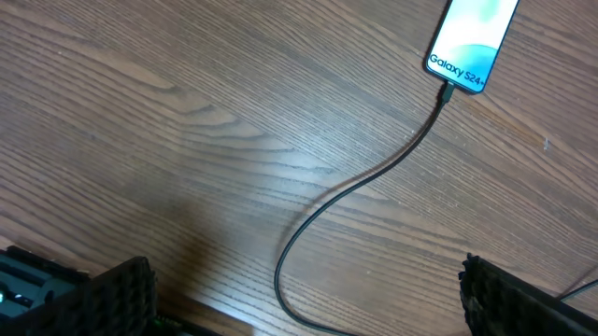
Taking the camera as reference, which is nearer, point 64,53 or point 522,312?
point 522,312

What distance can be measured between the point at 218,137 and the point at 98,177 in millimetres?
121

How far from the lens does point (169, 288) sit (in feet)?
0.993

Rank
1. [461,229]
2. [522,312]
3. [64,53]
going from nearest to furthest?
[522,312], [64,53], [461,229]

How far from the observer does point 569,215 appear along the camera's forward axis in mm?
364

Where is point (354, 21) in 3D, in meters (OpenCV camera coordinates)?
(0.059, -0.160, 0.327)

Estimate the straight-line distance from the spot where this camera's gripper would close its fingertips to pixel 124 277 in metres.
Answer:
0.048

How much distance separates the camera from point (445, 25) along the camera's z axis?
1.092 ft

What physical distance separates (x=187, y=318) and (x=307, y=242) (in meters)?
0.136

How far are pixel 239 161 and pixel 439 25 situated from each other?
269 mm

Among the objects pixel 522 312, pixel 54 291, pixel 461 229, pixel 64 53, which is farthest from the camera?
pixel 461 229

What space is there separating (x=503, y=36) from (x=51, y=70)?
1.558ft

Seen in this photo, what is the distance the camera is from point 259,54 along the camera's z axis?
0.313 meters

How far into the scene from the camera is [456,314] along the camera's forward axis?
0.345 meters

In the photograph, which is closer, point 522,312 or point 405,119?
point 522,312

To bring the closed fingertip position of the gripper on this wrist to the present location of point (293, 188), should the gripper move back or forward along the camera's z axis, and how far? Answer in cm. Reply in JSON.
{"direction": "forward", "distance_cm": 22.3}

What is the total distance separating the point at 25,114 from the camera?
0.285m

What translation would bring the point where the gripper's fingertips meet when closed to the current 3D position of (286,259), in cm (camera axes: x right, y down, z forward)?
(-1.3, 6.1, 22.3)

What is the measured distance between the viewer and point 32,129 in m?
0.285

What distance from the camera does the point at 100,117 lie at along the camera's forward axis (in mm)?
293

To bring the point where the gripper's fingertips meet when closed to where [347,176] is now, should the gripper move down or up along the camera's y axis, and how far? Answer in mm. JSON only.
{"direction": "up", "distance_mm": 25}

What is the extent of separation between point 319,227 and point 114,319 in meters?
0.253

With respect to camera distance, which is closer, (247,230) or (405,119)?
(247,230)

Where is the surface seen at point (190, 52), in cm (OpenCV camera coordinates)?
(-11.0, -11.7, 30.4)

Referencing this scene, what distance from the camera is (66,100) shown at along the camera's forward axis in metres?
0.289

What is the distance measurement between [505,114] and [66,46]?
0.473 meters

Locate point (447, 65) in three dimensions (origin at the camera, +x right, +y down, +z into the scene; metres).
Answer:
(0.163, -0.113, 0.333)
